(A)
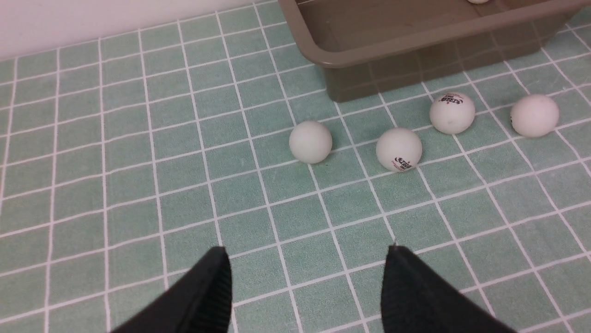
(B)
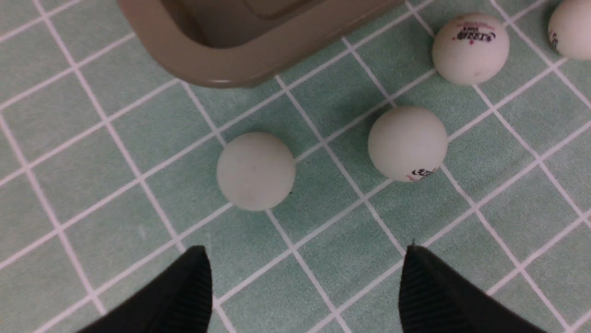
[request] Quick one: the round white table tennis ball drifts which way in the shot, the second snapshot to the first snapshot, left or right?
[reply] right
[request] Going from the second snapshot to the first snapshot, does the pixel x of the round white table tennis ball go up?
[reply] yes
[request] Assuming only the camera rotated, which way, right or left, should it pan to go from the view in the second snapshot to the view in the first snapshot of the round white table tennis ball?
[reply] left
